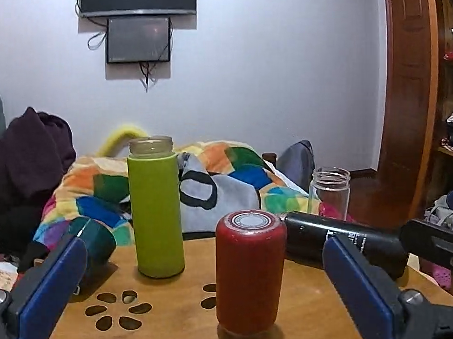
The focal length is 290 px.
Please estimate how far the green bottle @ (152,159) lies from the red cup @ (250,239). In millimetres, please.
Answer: Roughly 158 mm.
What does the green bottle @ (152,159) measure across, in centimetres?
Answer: 6.0 cm
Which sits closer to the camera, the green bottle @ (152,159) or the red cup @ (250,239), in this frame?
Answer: The red cup, I think.
